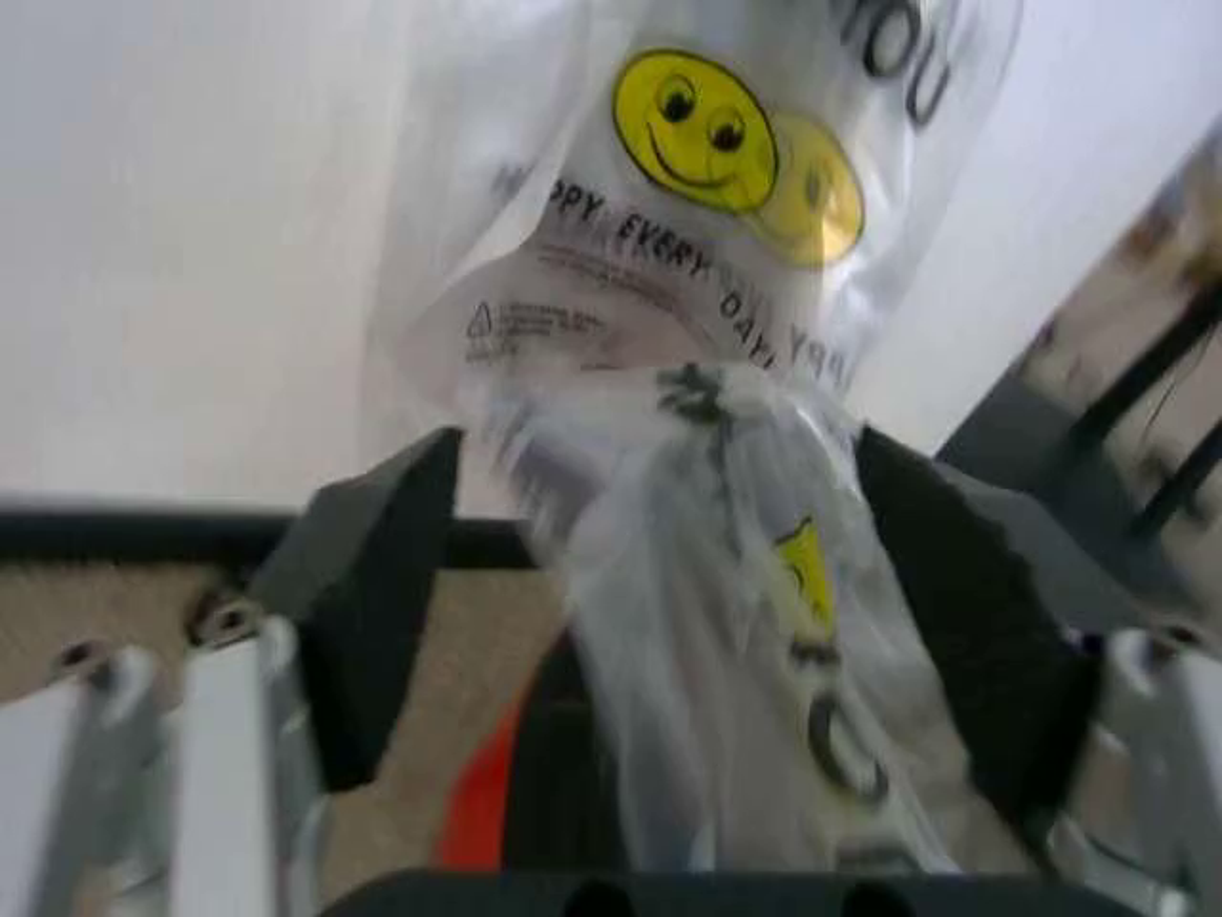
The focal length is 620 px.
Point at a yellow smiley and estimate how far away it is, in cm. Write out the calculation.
Position in the image: (694, 128)
Edge pixels: (616, 97), (775, 161)
Span in pixels = √((775 − 616)² + (161 − 97)²) = 171 px
Actual span ≈ 9.9 cm
Distance from the camera = focal length × actual span / span in pixels = 620 × 9.9 / 171 = 35.9 cm
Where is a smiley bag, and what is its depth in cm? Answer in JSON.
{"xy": [697, 180], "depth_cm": 37.3}
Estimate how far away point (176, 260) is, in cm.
34.0
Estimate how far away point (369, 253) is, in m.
0.374
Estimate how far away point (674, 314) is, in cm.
41.7
